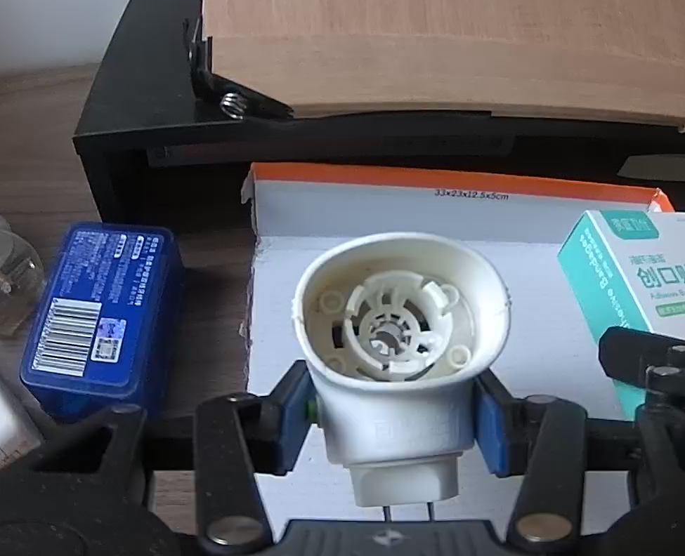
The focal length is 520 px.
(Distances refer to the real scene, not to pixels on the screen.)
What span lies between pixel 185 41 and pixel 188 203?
0.09 metres

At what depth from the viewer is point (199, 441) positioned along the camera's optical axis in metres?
0.09

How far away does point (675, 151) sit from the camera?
1.022 ft

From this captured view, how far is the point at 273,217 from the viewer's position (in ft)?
0.87

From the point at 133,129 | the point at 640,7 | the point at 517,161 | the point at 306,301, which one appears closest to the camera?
the point at 306,301

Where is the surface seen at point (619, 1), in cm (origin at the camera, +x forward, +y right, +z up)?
(25.4, 16.6, 16.9)

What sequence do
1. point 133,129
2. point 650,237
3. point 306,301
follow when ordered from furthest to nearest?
point 133,129, point 650,237, point 306,301

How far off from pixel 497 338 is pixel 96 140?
0.19m

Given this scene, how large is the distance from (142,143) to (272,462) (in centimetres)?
16.6

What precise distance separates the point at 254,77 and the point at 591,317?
0.550 ft

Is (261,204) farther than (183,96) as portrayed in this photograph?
Yes

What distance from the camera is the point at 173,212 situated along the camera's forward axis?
288 mm

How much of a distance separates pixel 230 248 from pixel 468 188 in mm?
128

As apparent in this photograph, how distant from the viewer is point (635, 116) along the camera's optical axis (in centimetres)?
23.8

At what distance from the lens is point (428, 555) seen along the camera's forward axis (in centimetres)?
5.5

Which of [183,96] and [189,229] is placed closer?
[183,96]

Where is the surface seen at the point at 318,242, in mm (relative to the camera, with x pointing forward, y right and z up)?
(278, -13, 19)

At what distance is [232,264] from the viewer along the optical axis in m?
0.27

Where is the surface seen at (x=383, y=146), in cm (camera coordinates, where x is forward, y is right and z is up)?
(25.3, 2.0, 6.5)

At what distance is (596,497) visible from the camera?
20.2cm

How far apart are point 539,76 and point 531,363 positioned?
0.462 ft

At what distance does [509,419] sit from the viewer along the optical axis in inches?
4.19

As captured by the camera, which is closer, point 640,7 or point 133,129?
point 133,129
